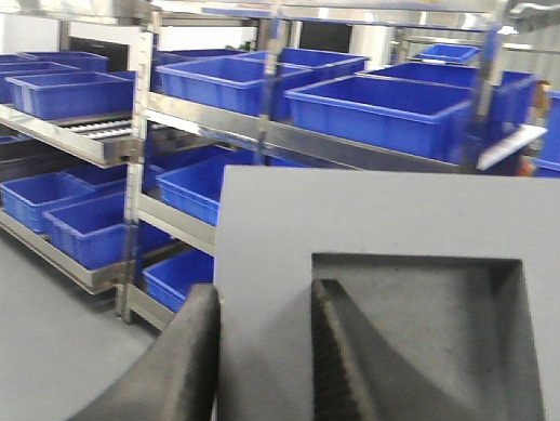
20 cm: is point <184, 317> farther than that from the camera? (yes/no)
no
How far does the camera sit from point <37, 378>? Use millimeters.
1845 mm or so.
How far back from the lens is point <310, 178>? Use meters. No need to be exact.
Approximately 0.14 m.
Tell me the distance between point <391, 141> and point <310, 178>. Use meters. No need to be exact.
The distance is about 1.26 m.
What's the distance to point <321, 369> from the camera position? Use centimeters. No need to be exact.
That's 11 cm.
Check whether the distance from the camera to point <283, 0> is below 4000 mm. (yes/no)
yes
